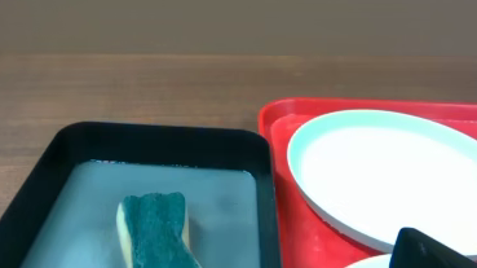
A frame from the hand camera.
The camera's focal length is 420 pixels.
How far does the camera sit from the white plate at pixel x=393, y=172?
approx. 38 centimeters
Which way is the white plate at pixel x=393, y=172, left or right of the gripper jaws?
right
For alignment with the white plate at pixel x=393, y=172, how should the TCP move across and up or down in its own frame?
right: 19 centimeters, then down: 15 centimeters
